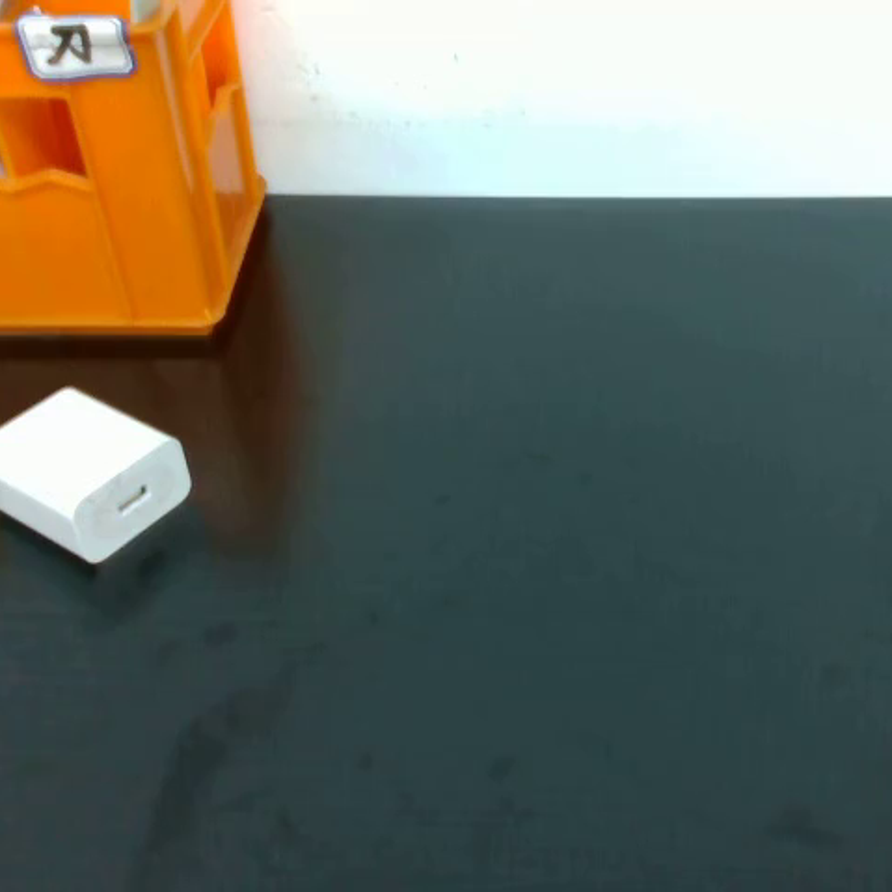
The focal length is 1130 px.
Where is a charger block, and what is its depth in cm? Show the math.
Location: (75, 470)
Edges: (5, 427), (159, 516)
Apparent size = sqrt((159 - 5)^2 + (516 - 427)^2) = 178 px
Actual size ≈ 6.0 cm
Distance from the camera = focal length * actual size / apparent size = 1130 * 6.0 / 178 = 38.1 cm
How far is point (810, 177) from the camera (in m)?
0.58
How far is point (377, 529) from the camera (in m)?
0.40
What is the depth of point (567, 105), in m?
0.56
